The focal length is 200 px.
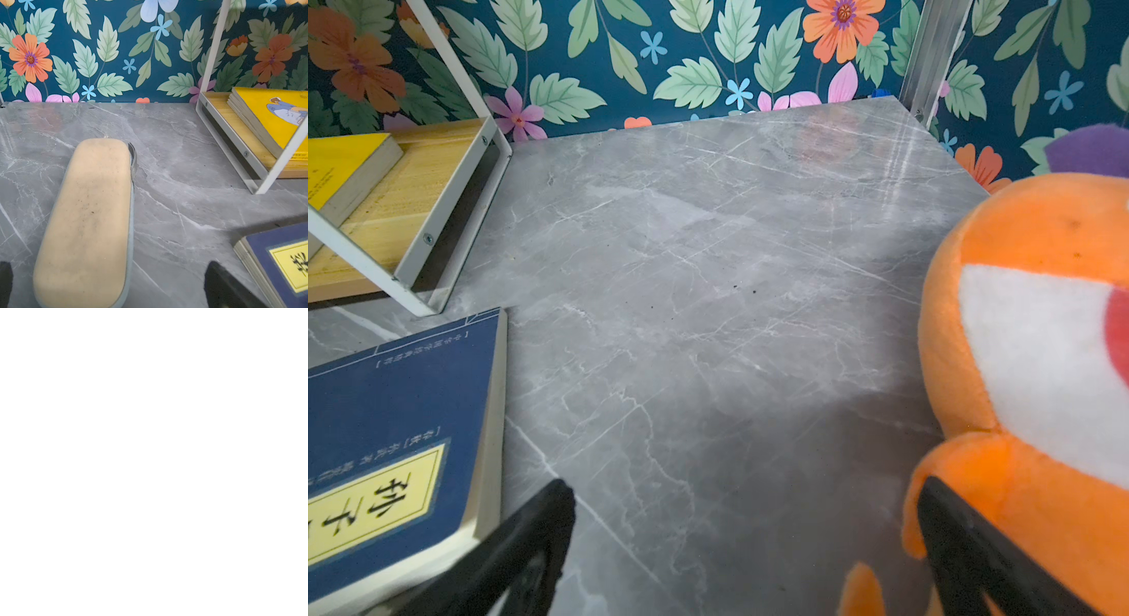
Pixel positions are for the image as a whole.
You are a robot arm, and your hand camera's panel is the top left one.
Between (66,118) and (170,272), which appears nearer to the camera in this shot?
(170,272)

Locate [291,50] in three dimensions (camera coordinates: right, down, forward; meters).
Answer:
(0.262, -0.191, 0.471)

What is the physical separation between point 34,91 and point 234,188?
42.9 cm

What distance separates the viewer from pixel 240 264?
0.661 feet

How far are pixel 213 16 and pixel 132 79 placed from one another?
176 mm

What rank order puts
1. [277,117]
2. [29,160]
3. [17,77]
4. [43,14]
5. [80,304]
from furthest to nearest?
[17,77] > [43,14] > [277,117] > [29,160] > [80,304]

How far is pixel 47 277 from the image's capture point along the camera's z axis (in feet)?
0.388

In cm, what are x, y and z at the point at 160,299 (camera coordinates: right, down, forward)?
(0.4, 11.3, 16.4)

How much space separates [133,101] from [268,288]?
15.02 inches

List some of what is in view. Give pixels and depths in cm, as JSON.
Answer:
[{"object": "beige case", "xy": [86, 220], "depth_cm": 15.2}]

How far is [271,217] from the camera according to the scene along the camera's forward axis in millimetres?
249

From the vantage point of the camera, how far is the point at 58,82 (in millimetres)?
403

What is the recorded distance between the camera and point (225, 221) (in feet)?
0.770

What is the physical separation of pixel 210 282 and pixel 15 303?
6.00 inches

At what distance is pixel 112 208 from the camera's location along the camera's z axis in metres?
0.169

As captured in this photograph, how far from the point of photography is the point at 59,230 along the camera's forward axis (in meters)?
0.143

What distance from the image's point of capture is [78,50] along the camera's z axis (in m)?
0.379

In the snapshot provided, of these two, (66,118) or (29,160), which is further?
(66,118)
